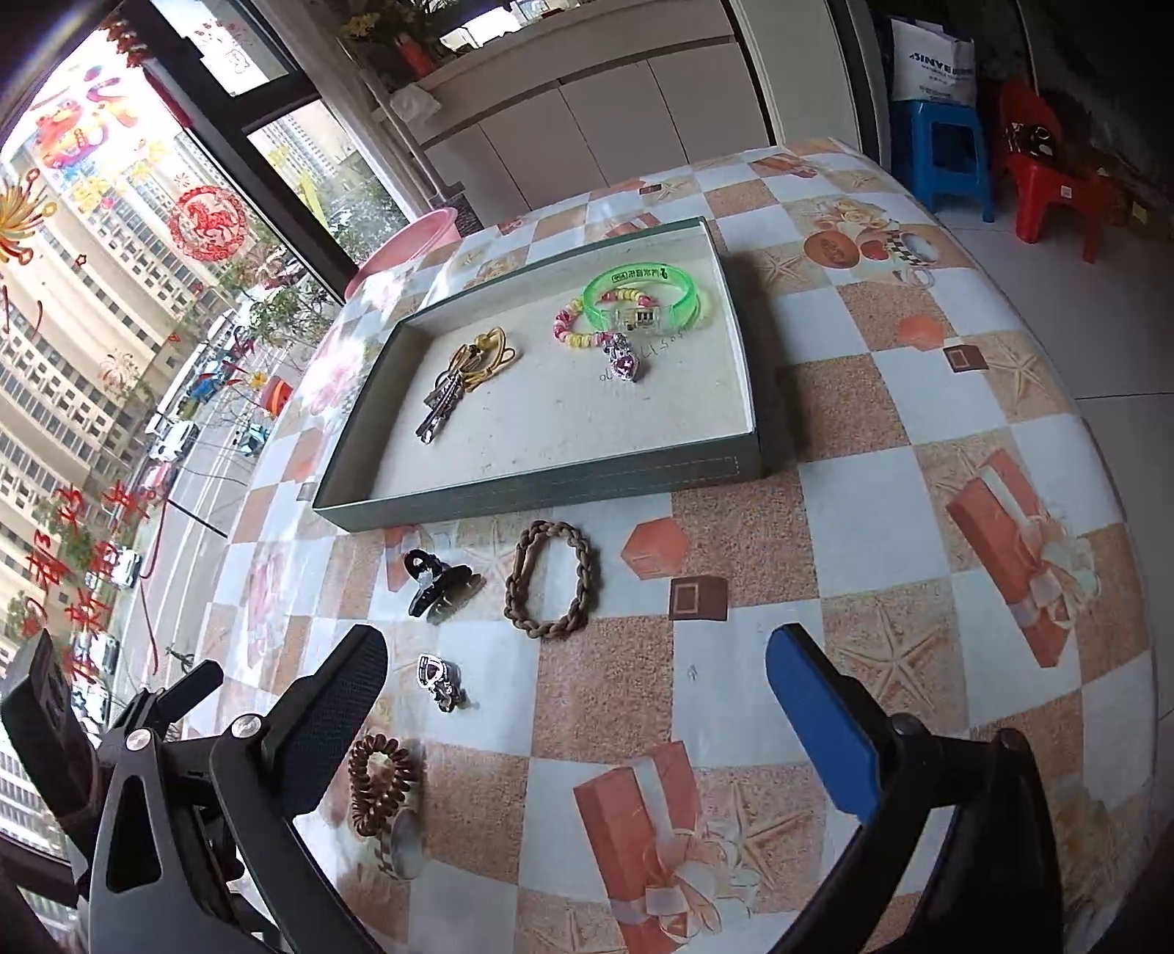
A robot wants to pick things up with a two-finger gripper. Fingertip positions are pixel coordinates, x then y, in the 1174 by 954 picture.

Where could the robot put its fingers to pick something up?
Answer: [[439, 549], [441, 612]]

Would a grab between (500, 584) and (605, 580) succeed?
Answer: Yes

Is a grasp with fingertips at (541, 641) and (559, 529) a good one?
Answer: No

